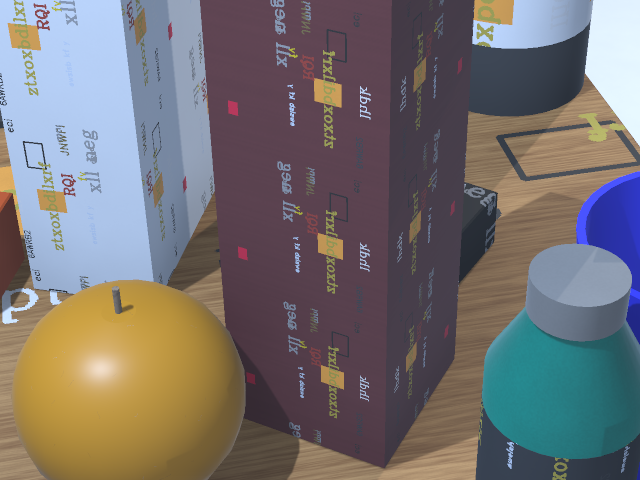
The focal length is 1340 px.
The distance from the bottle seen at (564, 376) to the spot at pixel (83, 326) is 164 millimetres.
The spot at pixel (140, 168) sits 538 millimetres from the camera.
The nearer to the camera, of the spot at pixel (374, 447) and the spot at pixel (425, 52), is the spot at pixel (425, 52).
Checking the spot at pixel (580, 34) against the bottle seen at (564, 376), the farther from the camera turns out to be the spot at pixel (580, 34).
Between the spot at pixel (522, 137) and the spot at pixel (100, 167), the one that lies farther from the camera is the spot at pixel (522, 137).
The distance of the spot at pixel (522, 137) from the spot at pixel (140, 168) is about 229 millimetres.
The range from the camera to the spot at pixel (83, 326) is 455 millimetres.
